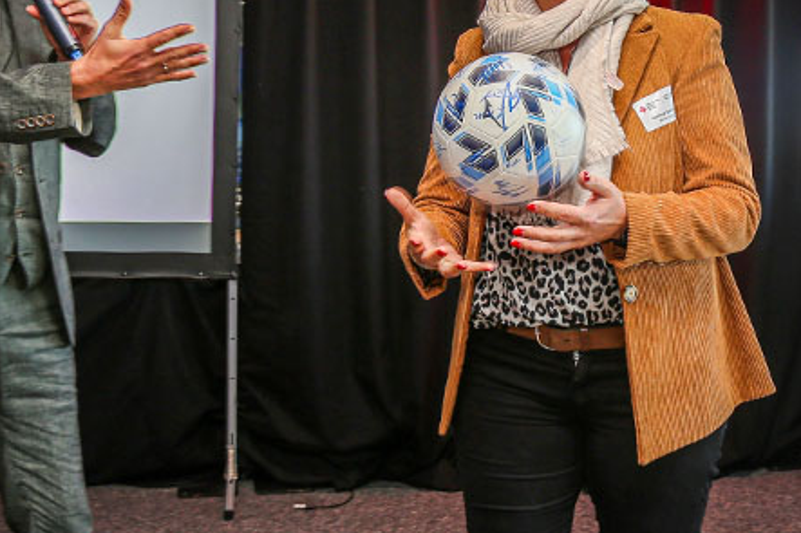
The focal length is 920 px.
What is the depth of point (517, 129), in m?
1.28
